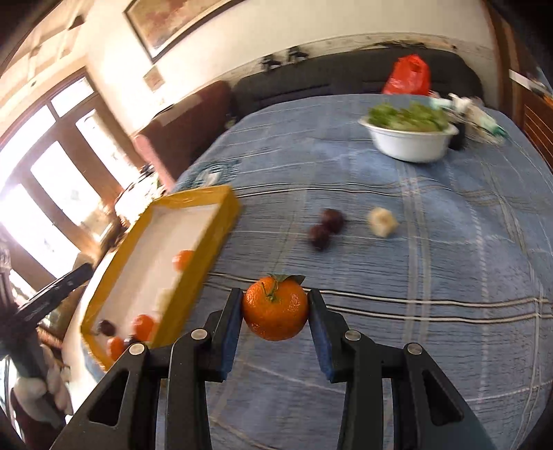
the tray near [211, 228] distance from lens: 10 in.
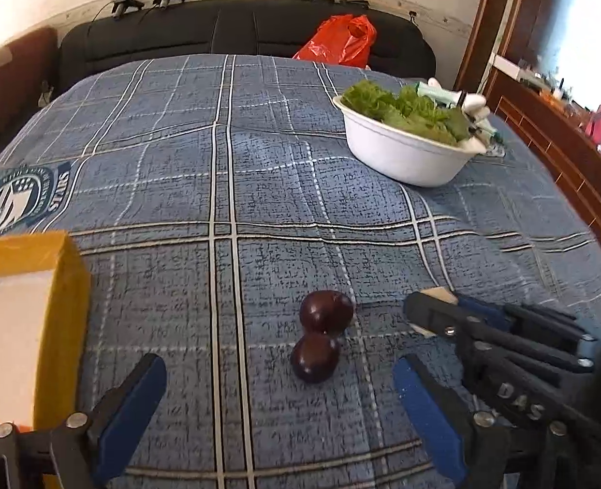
the red plastic bag near [339, 41] distance from lens: 31 in.
